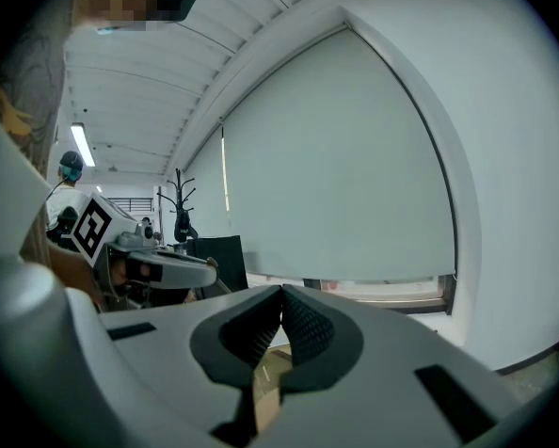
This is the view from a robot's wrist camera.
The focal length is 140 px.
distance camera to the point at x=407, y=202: 0.471 metres
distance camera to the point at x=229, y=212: 1.207 metres
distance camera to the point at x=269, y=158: 0.872 metres
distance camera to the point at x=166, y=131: 1.691 metres
